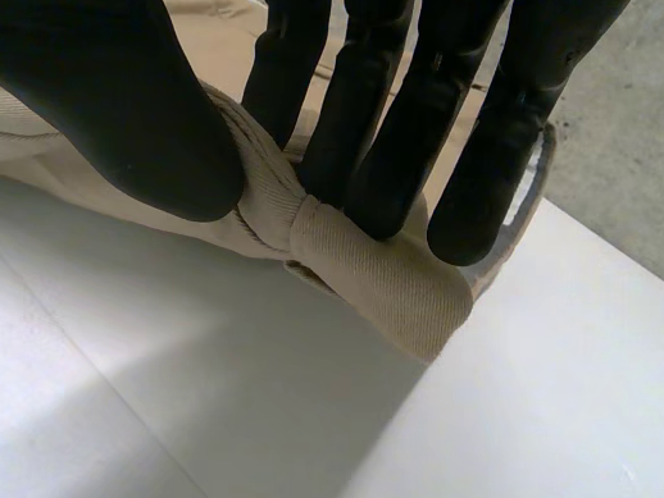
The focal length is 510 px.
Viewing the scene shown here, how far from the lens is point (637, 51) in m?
0.517

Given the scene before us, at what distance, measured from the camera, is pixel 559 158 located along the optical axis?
580mm

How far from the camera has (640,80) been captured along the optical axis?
52.2cm

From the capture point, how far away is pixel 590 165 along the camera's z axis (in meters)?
0.567

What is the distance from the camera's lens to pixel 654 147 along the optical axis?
1.744 feet

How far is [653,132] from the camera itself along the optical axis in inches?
20.82

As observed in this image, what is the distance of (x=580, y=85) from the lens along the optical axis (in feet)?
1.805

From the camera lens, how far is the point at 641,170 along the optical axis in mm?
543

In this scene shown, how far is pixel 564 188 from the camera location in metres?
0.586
